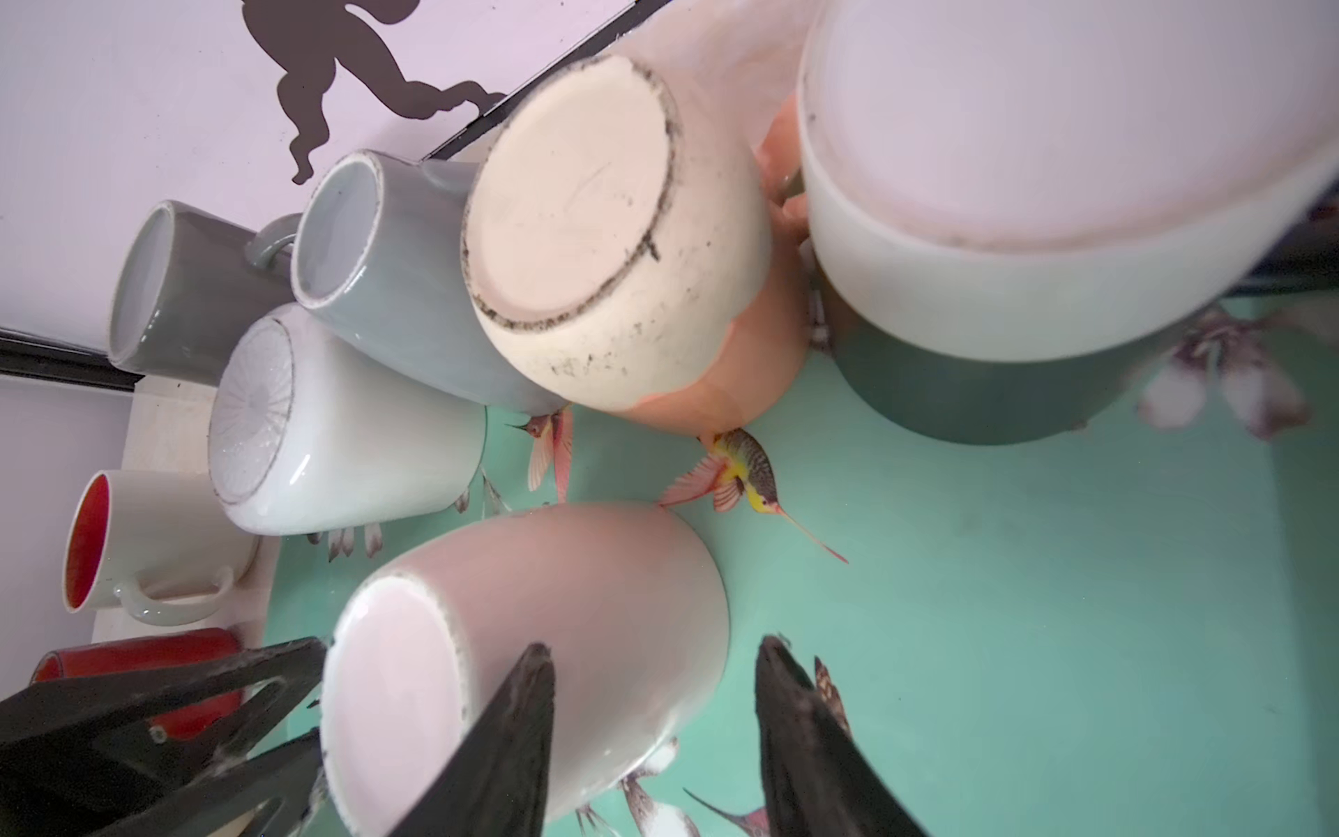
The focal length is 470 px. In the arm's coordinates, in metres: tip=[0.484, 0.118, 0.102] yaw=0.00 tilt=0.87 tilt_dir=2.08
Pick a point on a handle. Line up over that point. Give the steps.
Handle: at (276, 234)
Where the gripper would land: (775, 617)
Gap right in the picture ~ -0.199 m
Gap up in the picture ~ 0.152 m
Picture right, in the arm's axes = (cos(yaw), sin(yaw)) = (cos(0.00), sin(0.00)) = (1.000, 0.000)
Picture up, in the arm's axes = (-sin(yaw), cos(yaw)) = (0.000, 1.000)
Move = gap right * picture right + gap up * picture up = -0.199 * (1.000, 0.000) + 0.152 * (0.000, 1.000) = (-0.199, 0.152) m
New position = tip + move = (0.484, 0.118) + (-0.199, 0.152) = (0.285, 0.270) m
Length of the move = sqrt((-0.199)**2 + 0.152**2) = 0.250 m
Lined up before the move (within 0.02 m)? 0.250 >= 0.02, so no
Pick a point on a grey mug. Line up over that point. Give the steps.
Grey mug: at (202, 283)
Where the gripper would land: (775, 617)
Gap right in the picture ~ -0.217 m
Gap up in the picture ~ 0.125 m
Picture right, in the arm's axes = (cos(yaw), sin(yaw)) = (cos(0.00), sin(0.00)) = (1.000, 0.000)
Picture up, in the arm's axes = (-sin(yaw), cos(yaw)) = (0.000, 1.000)
Move = gap right * picture right + gap up * picture up = -0.217 * (1.000, 0.000) + 0.125 * (0.000, 1.000) = (-0.217, 0.125) m
New position = tip + move = (0.484, 0.118) + (-0.217, 0.125) = (0.267, 0.243) m
Length of the move = sqrt((-0.217)**2 + 0.125**2) = 0.250 m
Lined up before the move (within 0.02 m)? 0.250 >= 0.02, so no
